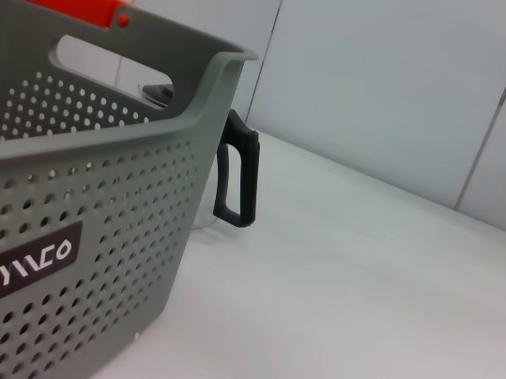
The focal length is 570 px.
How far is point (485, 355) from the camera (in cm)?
49.7
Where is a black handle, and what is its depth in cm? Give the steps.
Location: (237, 135)
Edge pixels: (233, 224), (240, 119)
Apparent span = sqrt((240 - 233)**2 + (224 - 119)**2) = 105 px
Actual span ~ 10.0 cm
Distance from the camera = focal length * actual span / apparent span = 570 * 10.0 / 105 = 54.3 cm
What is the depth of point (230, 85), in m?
0.339
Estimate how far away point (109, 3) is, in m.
0.422
